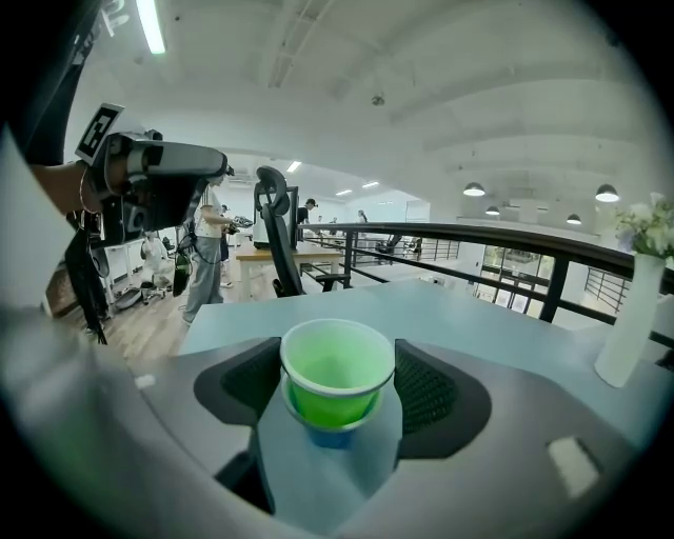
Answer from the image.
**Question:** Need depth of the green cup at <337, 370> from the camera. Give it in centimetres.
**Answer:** 9.9 cm.

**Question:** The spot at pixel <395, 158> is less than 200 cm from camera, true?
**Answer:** No.

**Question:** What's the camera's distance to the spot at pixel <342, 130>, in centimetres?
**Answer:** 265.2 cm.

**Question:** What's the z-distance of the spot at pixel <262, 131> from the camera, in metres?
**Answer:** 2.068 m.

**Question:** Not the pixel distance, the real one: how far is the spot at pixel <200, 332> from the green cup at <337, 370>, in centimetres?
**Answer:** 30.4 cm.

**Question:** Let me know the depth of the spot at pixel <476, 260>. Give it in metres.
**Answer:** 5.733 m.

